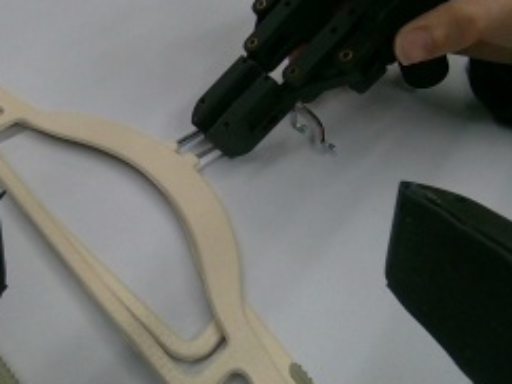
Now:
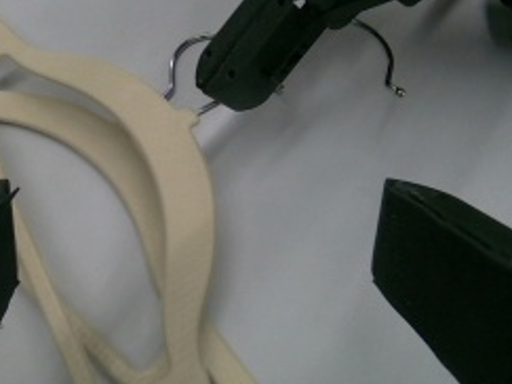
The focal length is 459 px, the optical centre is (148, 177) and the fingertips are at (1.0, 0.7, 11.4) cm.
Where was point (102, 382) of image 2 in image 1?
[164, 354]
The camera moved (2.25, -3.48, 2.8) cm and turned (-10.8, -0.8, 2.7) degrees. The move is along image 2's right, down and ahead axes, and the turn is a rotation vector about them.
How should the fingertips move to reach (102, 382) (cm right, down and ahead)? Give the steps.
In image 1: (164, 354)
Lens distortion: small
With the camera's turn undone = (164, 354) rotated by (10.8, 0.8, -2.7) degrees = (175, 259)
Shift in y = 259 - 382 = -123 px
Pixels from centre = 259 - 177 = 82 px
Depth = (focal length × move down - pixels from centre × move ahead) / shift = (459 × (-3.48) - 82 × 2.8) / (-123) = (-1597.32 - 229.6) / (-123) = -1826.92 / (-123) = 14.9 cm
Right of the camera = (x - centre x) × depth / focal length = (102 - 148) × 14.9 / 459 = -1.5 cm
Down from the camera = (y - centre y) × depth / focal length = (382 - 177) × 14.9 / 459 = 6.7 cm
Offset = (right, down, depth) - fingertips = (-1.5, 6.7, 14.9) - (1.0, 0.7, 11.4) = (-2.5, 6.0, 3.5) cm
Would the fingertips close on that exact spot? no
